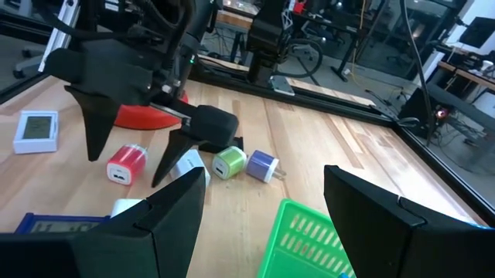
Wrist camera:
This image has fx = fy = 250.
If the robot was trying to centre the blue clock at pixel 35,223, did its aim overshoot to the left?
no
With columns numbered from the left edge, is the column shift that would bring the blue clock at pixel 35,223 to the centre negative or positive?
positive
